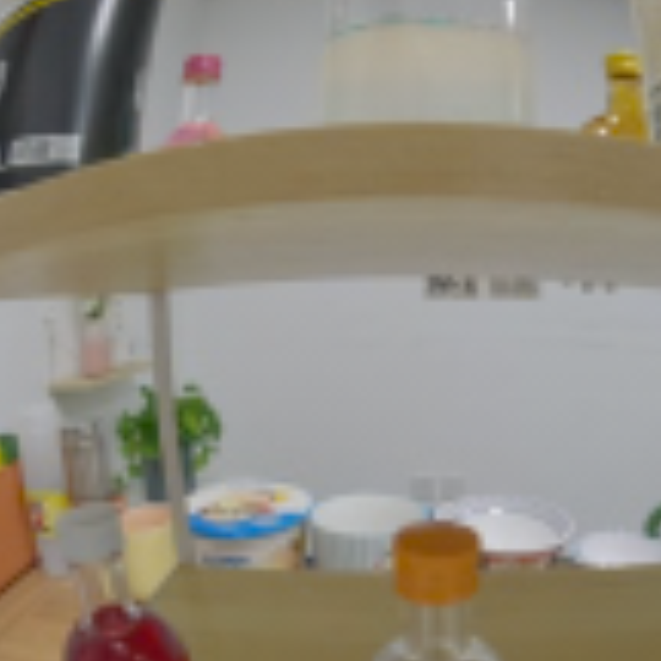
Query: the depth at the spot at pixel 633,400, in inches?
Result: I'd say 70 in.
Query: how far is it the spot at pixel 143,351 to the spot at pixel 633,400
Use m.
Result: It comes to 1.78 m.
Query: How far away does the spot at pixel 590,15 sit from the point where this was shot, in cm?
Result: About 175 cm from the camera.
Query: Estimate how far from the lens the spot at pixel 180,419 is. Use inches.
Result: Roughly 51 in.
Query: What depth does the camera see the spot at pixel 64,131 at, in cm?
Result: It's about 10 cm away.
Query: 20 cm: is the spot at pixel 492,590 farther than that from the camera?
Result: Yes.
